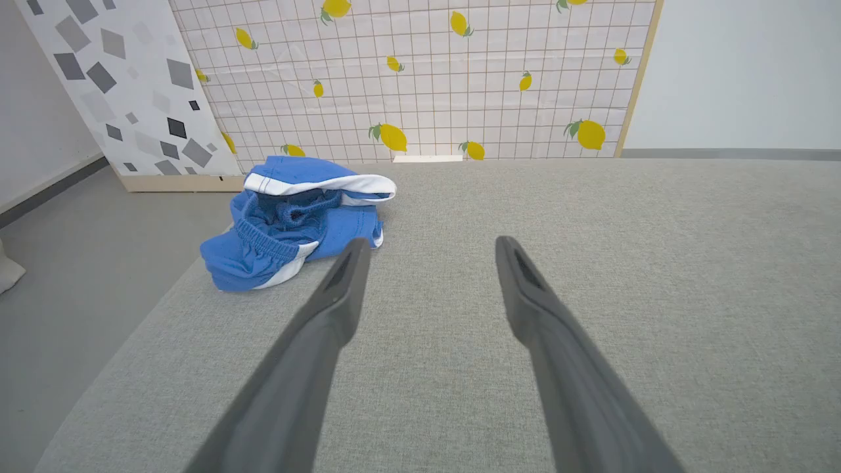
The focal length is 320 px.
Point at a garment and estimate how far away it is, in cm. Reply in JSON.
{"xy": [299, 221], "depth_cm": 34.0}
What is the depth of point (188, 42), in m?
0.88
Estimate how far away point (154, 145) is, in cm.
110.3
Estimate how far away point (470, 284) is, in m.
0.28
